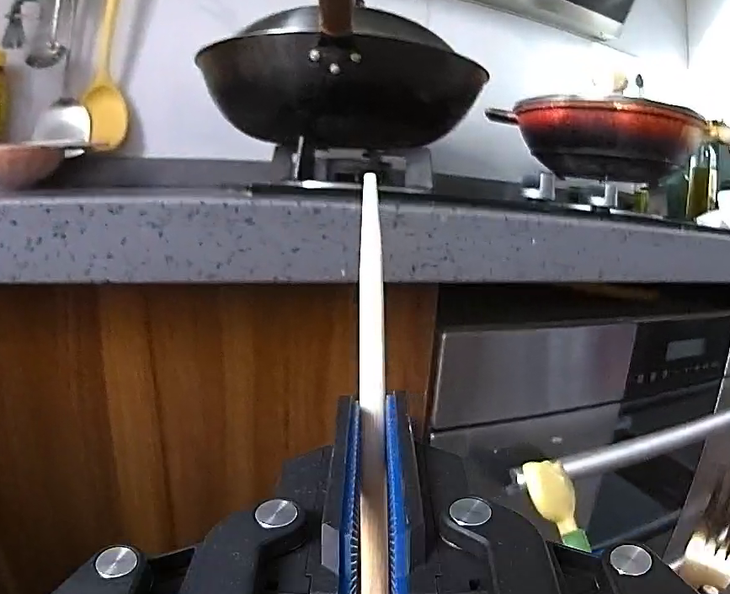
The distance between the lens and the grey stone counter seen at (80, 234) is 23.8 cm.
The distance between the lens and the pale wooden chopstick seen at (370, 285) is 14.4 cm.
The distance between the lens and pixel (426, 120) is 56.6 cm.
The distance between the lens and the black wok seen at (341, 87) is 47.9 cm.
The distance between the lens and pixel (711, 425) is 43.8 cm.
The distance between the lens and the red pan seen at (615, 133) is 63.3 cm.
